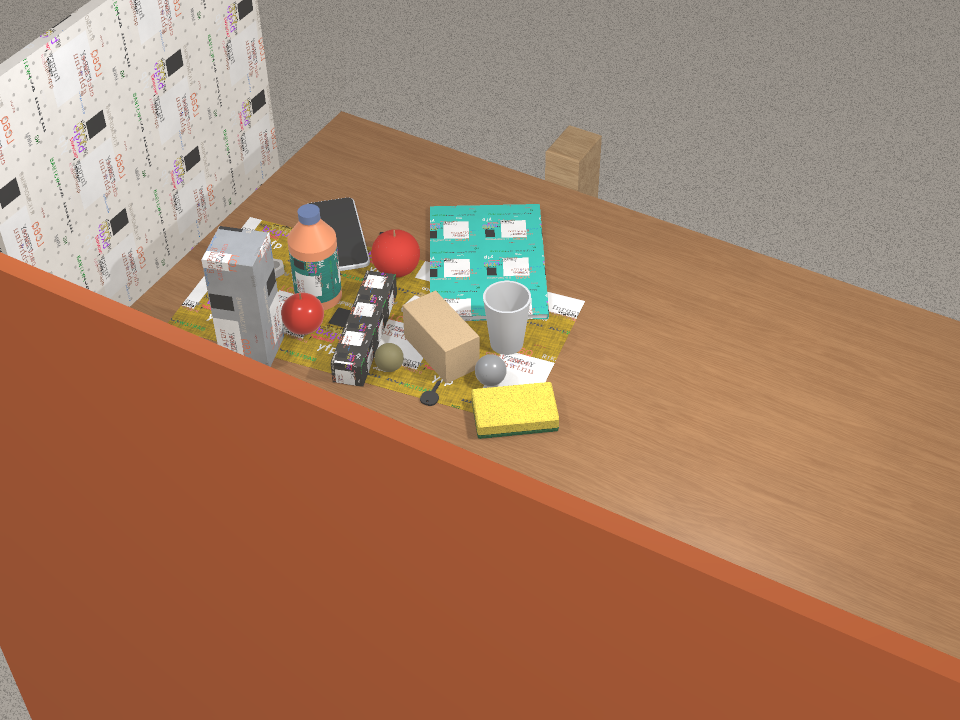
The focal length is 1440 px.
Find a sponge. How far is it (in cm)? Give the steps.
Pixel: (515, 410)
Opposite edges: (474, 414), (556, 406)
Size in pixels = √((556 − 474)² + (414 − 406)²) = 82 px
Real size ≈ 10.9 cm
Depth = focal length × real size / size in pixels = 1440 × 10.9 / 82 = 191.4 cm
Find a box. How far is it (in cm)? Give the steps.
Pixel: (244, 293)
Opposite edges: (209, 301), (277, 291)
Size in pixels = √((277 − 209)² + (301 − 291)²) = 69 px
Real size ≈ 9.3 cm
Depth = focal length × real size / size in pixels = 1440 × 9.3 / 69 = 194.1 cm
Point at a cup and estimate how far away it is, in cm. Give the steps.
Pixel: (506, 315)
Opposite edges: (507, 281), (507, 354)
Size in pixels = 354 − 281 = 73 px
Real size ≈ 10.0 cm
Depth = focal length × real size / size in pixels = 1440 × 10.0 / 73 = 197.3 cm
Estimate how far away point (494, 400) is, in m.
1.893
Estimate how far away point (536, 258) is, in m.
2.116
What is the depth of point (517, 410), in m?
1.880
